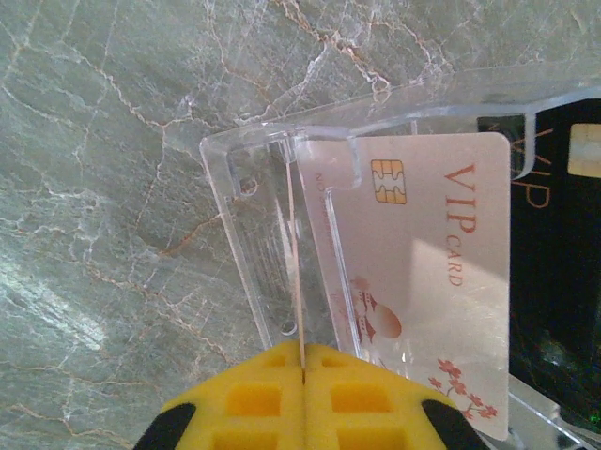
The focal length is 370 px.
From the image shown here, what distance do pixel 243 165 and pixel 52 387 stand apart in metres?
0.105

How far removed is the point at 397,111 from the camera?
0.133 m

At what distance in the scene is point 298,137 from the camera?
0.119 m

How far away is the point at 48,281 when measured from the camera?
4.68 inches

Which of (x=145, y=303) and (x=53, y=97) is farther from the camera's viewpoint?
(x=145, y=303)

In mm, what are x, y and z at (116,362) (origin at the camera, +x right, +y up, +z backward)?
(-69, -52, -135)

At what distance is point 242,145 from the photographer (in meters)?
0.124

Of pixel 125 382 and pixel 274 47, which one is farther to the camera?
pixel 125 382

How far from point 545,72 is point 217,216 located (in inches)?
5.69

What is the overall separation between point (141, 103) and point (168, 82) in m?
0.010

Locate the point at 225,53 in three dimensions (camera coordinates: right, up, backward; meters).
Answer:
(-0.024, 0.052, -0.113)

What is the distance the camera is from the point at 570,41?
5.89 inches

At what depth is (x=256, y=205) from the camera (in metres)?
0.132

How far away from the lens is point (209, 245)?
13.1cm

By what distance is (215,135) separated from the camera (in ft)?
0.394

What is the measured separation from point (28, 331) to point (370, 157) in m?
0.125

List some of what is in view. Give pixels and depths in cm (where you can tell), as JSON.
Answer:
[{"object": "thin credit card", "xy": [294, 245], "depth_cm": 13.8}, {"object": "pale VIP card", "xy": [422, 271]}]
